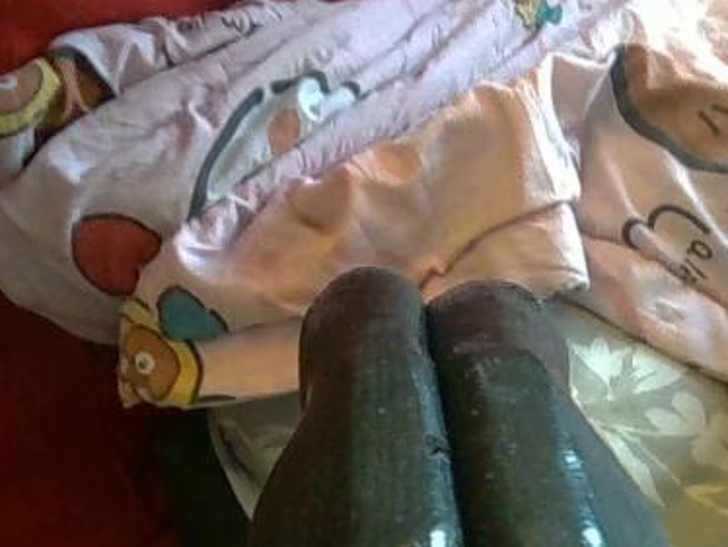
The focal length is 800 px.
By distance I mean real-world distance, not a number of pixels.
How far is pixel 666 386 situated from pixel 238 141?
12.27 inches

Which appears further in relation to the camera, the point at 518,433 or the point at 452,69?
the point at 452,69

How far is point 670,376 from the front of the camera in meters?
0.446

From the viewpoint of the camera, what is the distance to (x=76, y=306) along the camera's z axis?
1.748 ft

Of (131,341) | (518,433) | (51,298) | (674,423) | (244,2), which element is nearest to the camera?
(518,433)

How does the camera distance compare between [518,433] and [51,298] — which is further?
[51,298]

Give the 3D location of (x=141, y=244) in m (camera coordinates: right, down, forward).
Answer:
(-0.145, -0.019, 0.509)

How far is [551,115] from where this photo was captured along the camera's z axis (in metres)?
0.463

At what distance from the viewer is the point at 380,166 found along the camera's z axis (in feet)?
1.514

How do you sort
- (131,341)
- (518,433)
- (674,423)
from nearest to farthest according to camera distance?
1. (518,433)
2. (674,423)
3. (131,341)

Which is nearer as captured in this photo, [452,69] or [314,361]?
[314,361]

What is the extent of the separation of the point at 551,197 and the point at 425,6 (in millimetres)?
325

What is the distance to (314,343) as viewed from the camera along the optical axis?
84 mm

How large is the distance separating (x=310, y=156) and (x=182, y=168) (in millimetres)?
88

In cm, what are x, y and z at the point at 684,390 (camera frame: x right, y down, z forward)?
(17.9, 6.6, 44.0)

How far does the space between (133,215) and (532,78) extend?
0.264m

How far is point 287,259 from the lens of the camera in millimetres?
474

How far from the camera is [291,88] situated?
560 mm

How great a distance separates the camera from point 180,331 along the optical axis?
0.482 meters

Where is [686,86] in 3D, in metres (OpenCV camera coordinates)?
(0.204, -0.119, 0.499)

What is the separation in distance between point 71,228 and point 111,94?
0.331ft

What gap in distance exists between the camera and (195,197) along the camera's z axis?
513 mm

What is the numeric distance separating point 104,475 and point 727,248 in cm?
55.4
